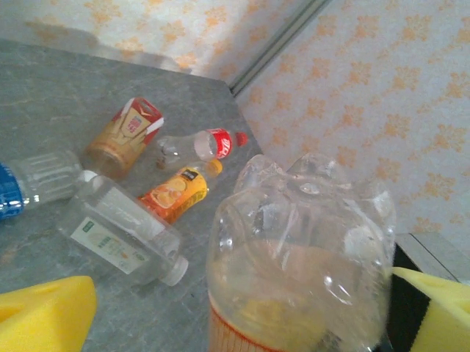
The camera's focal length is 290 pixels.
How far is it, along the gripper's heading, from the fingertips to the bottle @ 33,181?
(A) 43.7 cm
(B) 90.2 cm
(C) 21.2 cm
C
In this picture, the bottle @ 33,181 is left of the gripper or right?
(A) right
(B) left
B
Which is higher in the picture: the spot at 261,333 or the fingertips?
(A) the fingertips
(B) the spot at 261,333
A
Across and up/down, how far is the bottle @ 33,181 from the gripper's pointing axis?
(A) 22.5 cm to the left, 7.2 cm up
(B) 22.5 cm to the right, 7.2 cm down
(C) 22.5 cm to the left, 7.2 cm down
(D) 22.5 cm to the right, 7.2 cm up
C
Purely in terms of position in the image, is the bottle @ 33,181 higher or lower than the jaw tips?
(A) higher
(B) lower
A
